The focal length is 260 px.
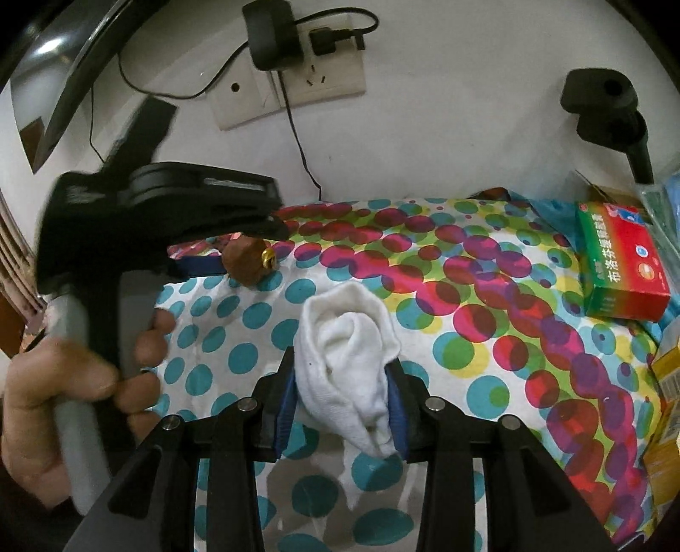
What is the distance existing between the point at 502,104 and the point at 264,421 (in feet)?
0.932

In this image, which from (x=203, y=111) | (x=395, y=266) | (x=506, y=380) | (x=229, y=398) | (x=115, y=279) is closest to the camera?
(x=115, y=279)

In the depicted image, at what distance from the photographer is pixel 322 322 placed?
0.349 feet

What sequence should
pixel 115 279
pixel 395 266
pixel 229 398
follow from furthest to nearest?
pixel 395 266, pixel 229 398, pixel 115 279

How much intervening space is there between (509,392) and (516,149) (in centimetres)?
22.3

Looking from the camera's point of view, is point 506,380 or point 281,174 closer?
point 506,380

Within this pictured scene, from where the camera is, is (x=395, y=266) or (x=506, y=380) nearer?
(x=506, y=380)

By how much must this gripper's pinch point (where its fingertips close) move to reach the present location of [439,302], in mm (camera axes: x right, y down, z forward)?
(64, -27, 32)

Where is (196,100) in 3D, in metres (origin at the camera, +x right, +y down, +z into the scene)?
(-0.168, -0.221, 0.214)

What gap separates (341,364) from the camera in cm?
9.8

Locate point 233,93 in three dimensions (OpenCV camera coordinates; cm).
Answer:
(-11.3, -20.8, 20.4)

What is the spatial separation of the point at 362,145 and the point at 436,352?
20.6cm

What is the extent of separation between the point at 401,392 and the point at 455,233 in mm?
166

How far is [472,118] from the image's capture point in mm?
181

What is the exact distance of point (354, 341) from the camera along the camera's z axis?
0.102 meters

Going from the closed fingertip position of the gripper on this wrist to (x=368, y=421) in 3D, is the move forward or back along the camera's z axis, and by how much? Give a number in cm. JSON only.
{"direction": "back", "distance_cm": 3.5}

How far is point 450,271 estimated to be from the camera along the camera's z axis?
0.176 metres

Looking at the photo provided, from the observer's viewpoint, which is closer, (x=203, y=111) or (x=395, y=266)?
(x=395, y=266)

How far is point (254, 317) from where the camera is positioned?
18.9 centimetres

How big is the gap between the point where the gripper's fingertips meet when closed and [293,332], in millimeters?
54

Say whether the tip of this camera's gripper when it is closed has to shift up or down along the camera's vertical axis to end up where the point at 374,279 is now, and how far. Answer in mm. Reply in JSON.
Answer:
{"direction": "up", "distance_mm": 43}

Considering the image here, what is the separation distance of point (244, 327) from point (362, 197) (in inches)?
7.40

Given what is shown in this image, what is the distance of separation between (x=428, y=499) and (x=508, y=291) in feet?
0.501

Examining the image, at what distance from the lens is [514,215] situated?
8.06 inches

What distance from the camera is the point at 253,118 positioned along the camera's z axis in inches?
9.01

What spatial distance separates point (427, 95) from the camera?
17.8 cm

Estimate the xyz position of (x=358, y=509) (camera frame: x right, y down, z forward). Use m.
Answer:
(0.009, 0.102, 0.089)
